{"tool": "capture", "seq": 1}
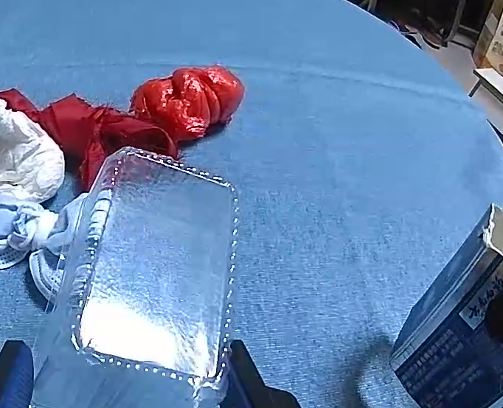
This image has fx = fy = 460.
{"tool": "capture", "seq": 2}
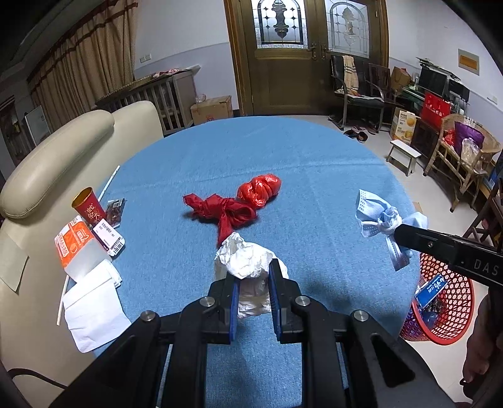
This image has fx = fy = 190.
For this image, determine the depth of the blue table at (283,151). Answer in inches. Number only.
19.3
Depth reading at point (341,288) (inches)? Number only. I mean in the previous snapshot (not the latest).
10.5
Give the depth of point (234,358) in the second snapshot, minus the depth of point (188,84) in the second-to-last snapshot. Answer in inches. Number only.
-4.5
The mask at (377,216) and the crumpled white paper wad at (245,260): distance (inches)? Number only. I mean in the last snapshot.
4.9
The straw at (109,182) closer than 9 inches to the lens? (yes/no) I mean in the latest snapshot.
No
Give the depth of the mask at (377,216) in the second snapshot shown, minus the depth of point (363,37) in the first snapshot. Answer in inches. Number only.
-15.6
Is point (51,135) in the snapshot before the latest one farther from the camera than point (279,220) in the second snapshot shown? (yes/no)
No
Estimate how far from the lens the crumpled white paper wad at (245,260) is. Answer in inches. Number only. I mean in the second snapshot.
4.0
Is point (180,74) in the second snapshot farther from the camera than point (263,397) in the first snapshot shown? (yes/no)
Yes
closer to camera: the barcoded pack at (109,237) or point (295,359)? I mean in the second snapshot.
point (295,359)
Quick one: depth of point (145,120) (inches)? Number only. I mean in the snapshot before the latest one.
11.4
